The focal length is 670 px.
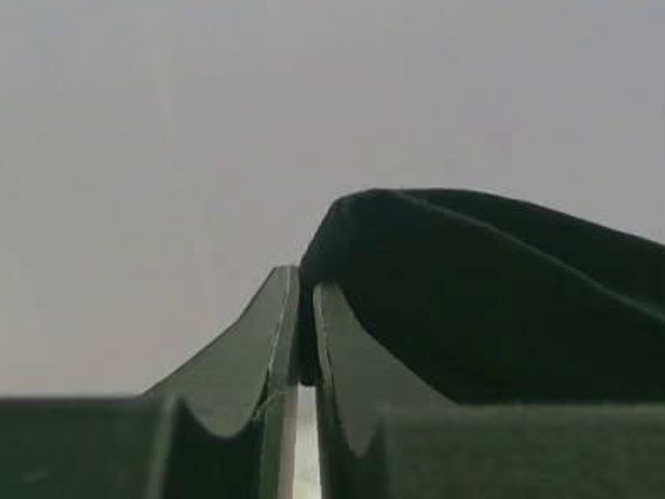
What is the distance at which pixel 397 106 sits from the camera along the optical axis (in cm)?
73.4

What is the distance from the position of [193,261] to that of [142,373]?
15.9 cm

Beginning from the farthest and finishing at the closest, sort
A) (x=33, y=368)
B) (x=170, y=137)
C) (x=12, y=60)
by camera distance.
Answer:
(x=33, y=368) → (x=170, y=137) → (x=12, y=60)

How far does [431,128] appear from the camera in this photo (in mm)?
762

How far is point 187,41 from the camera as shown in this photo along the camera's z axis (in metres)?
0.627

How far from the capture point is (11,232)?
2.160 feet

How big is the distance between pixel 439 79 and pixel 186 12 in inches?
11.30

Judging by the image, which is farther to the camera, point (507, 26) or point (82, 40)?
point (507, 26)

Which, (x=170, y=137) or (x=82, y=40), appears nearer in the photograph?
(x=82, y=40)

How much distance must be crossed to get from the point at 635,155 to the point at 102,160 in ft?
2.200

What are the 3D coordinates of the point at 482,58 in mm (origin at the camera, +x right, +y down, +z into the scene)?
(168, -214, 741)

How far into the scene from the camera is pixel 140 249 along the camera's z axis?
28.12 inches

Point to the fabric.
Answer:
(577,310)

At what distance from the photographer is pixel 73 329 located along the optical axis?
73.5 cm

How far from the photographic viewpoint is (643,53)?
0.811 meters

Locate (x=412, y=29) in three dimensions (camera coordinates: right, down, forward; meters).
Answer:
(0.085, -0.233, 0.697)

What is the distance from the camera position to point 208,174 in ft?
2.293

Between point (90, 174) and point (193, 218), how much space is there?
117 millimetres
